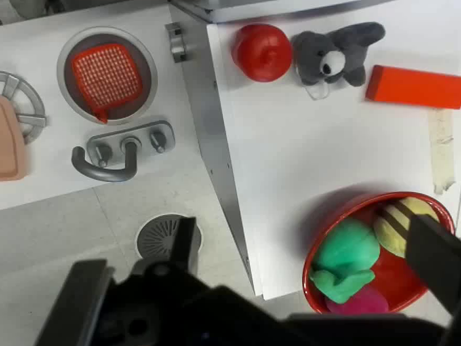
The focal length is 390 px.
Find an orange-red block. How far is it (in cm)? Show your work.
Location: (404, 86)
Opposite edges: (416, 105), (420, 71)
Span in the image = sqrt((420 - 416)**2 + (105 - 71)**2) = 34 px
Real span ~ 3.0 cm
Depth = focal length * real span / span in the image = 390 * 3.0 / 34 = 34.4 cm
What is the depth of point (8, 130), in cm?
62.6
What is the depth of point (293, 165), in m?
0.370
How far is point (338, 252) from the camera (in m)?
0.361
